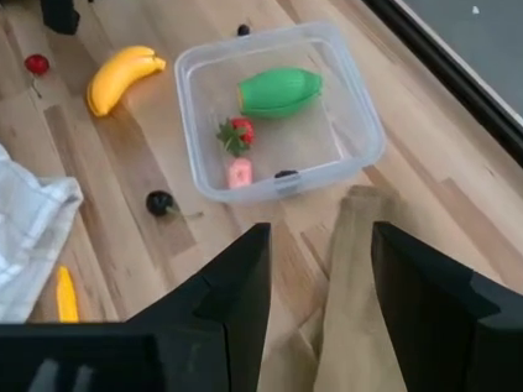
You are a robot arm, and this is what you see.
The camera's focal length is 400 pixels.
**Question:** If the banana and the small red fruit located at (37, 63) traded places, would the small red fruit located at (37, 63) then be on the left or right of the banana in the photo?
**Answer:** Right

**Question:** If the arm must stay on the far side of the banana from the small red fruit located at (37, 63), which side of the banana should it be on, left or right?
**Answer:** Right

